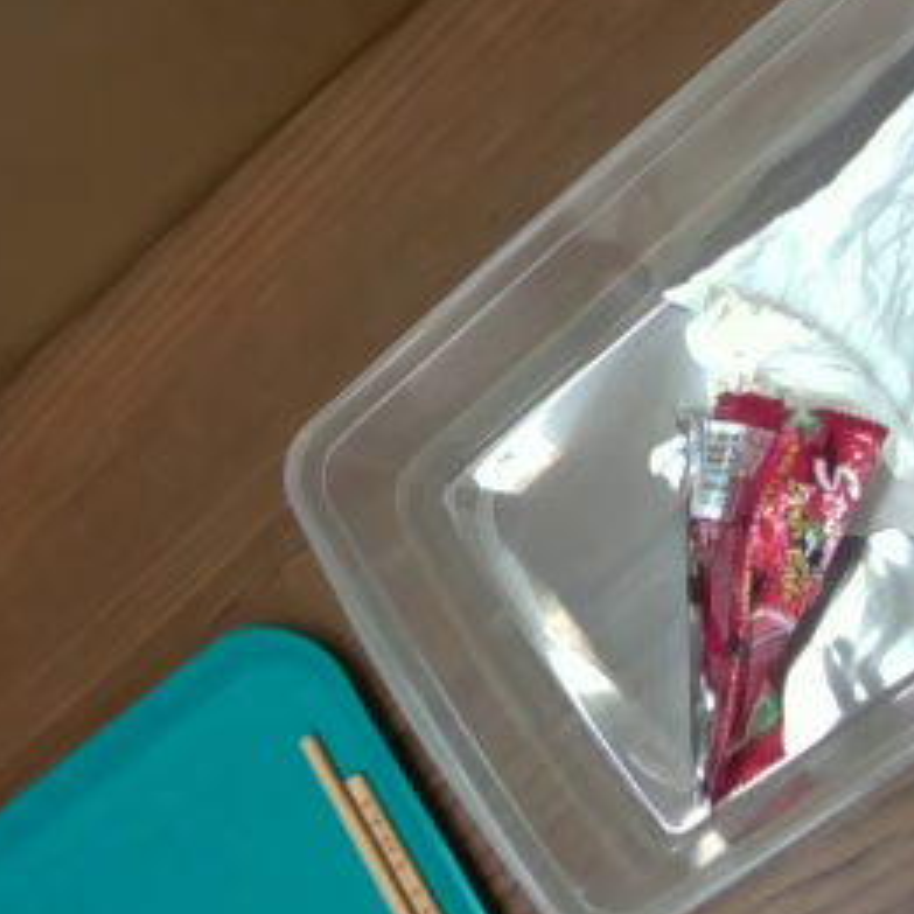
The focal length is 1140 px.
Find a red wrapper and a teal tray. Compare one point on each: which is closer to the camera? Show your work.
Red wrapper: at (782, 460), depth ≈ 36.5 cm
Teal tray: at (162, 891), depth ≈ 48.2 cm
Depths: 36.5 < 48.2
Answer: red wrapper
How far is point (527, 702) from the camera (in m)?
0.437
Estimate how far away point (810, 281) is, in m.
0.409
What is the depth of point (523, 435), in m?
0.461
